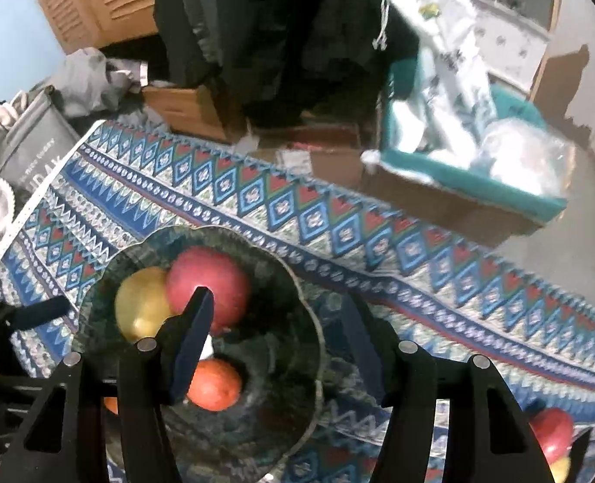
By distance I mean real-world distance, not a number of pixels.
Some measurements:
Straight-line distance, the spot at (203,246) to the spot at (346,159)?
Looks like 444 mm.
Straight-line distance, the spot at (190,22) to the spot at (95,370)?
Looks like 547 mm.
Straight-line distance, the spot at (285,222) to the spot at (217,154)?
Looks like 127 mm.
